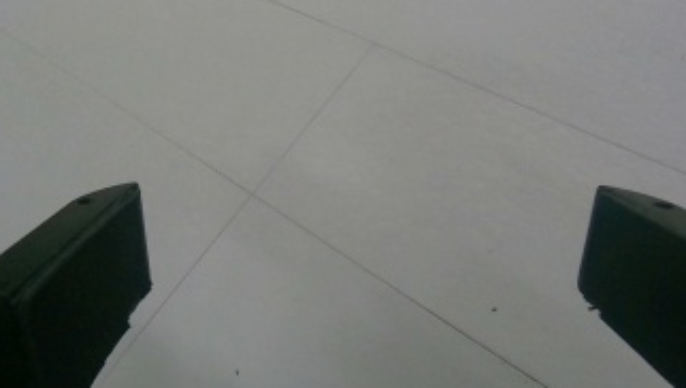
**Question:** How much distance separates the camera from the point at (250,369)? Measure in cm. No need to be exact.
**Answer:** 17 cm.

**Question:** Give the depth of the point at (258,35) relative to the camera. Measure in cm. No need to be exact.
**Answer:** 24 cm.

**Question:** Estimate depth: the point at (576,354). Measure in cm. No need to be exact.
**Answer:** 16 cm.

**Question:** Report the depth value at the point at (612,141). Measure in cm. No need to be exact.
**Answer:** 19 cm.

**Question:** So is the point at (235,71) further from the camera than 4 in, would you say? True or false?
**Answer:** True.

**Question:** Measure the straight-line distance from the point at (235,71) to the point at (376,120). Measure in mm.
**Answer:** 78 mm.

